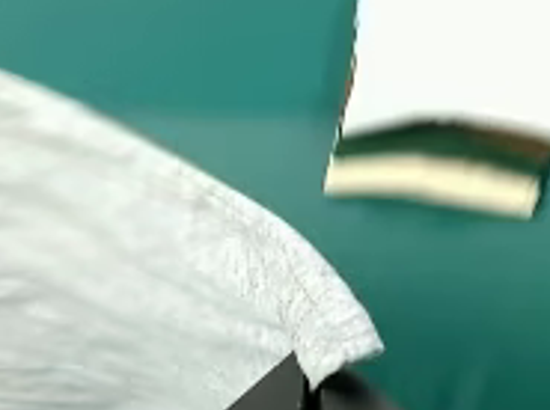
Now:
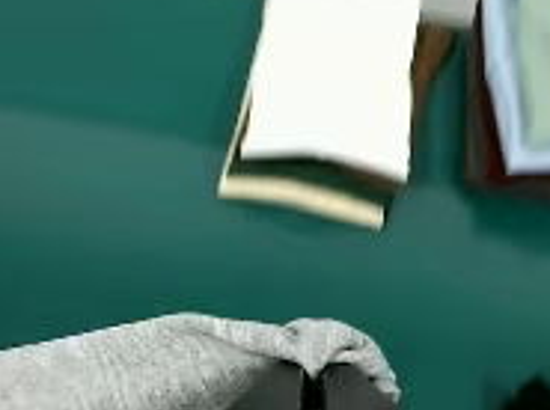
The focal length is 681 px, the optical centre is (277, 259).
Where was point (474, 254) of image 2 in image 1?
out of view
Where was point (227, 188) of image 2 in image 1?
[336, 180]
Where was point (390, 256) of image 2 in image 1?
[549, 250]
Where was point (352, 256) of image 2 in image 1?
[496, 253]
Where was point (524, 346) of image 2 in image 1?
out of view
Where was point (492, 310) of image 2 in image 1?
out of view
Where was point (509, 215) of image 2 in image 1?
out of view
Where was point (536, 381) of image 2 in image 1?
out of view
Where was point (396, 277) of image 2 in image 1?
out of view
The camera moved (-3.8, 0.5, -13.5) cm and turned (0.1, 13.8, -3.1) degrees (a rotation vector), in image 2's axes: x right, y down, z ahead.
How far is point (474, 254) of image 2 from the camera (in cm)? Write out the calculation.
Same point in image 1: out of view, so can't triangulate
Depth ≈ 74.7 cm
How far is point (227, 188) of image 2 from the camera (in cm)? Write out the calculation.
Same point in image 1: (336, 180)
Lens distortion: small
Without the rotation = (336, 180) rotated by (-0.1, -13.8, 3.1) degrees = (175, 179)
Shift in x = 175 − 227 = -52 px
Pixels from centre = 175 − 277 = -102 px
Depth = (focal length × move right − pixels from centre × move ahead) / shift = (681 × (-3.8) − (-102) × (-13.5)) / (-52) = (-2587.8 − 1377) / (-52) = -3964.8 / (-52) = 76.2 cm
